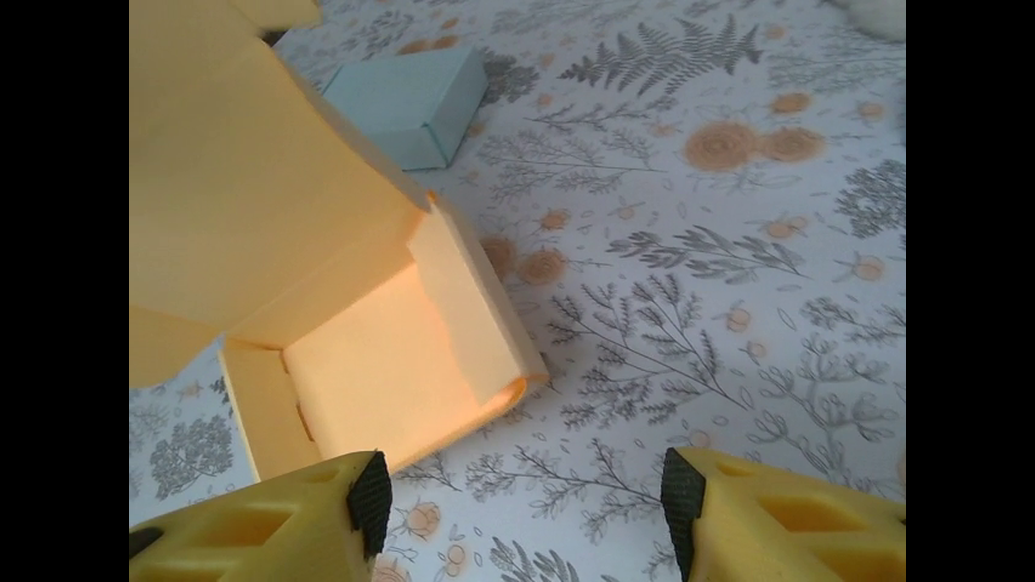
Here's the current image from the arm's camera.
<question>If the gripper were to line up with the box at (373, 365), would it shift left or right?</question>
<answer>left</answer>
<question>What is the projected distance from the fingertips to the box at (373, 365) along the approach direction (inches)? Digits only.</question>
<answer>6.3</answer>
